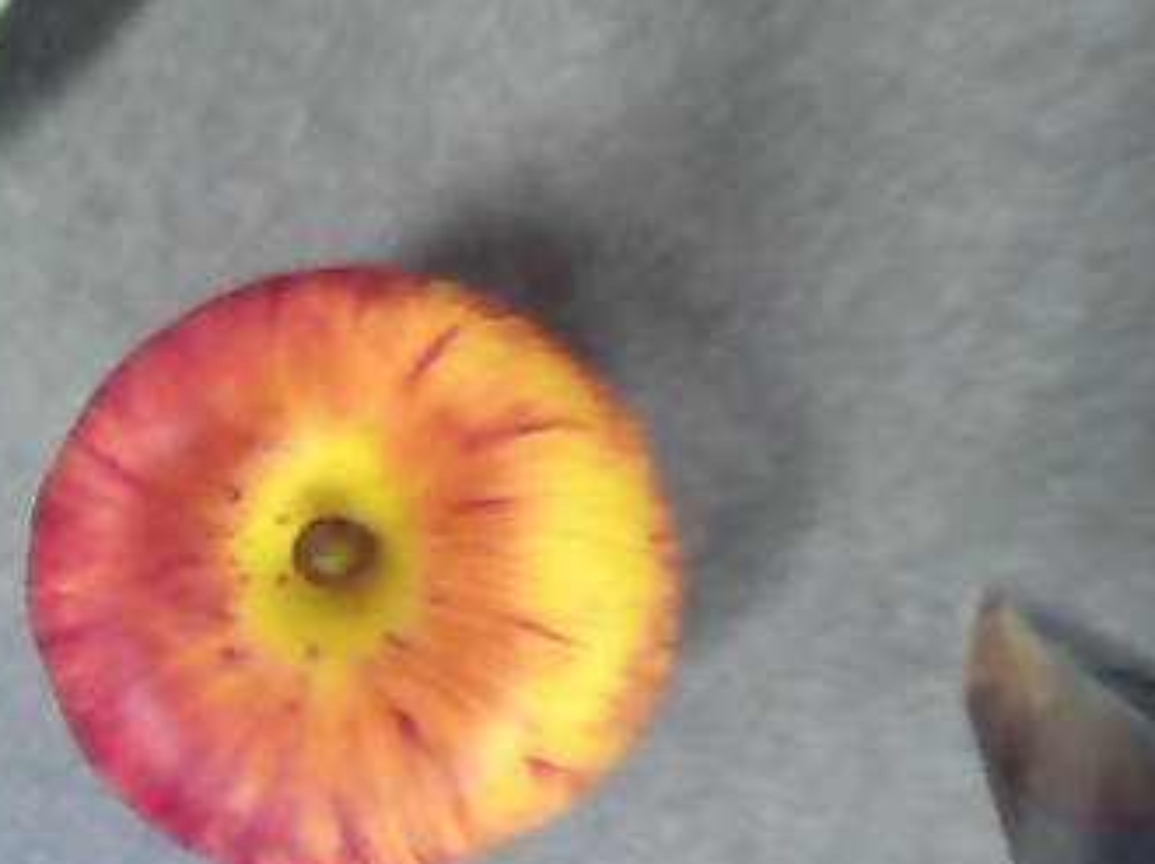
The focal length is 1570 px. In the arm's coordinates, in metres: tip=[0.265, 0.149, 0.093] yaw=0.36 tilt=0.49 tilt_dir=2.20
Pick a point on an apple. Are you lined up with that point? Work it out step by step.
Apple: pixel (351, 578)
Going straight down, the gripper lands at: (458, 608)
Offset right in the picture ≈ -0.012 m
Offset up in the picture ≈ 0.002 m
Picture right, in the arm's axes = (cos(yaw), sin(yaw)) = (cos(0.36), sin(0.36)) = (0.936, 0.352)
Picture up, in the arm's axes = (-sin(yaw), cos(yaw)) = (-0.352, 0.936)
Move = offset right * picture right + offset up * picture up = -0.012 * (0.936, 0.352) + 0.002 * (-0.352, 0.936) = (-0.012, -0.002) m
Goal = tip + move = (0.265, 0.149) + (-0.012, -0.002) = (0.253, 0.147) m
Distance to move = sqrt((-0.012)^2 + (-0.002)^2) = 0.012 m
Lined up (within 0.02 m)? 0.012 < 0.02, so yes
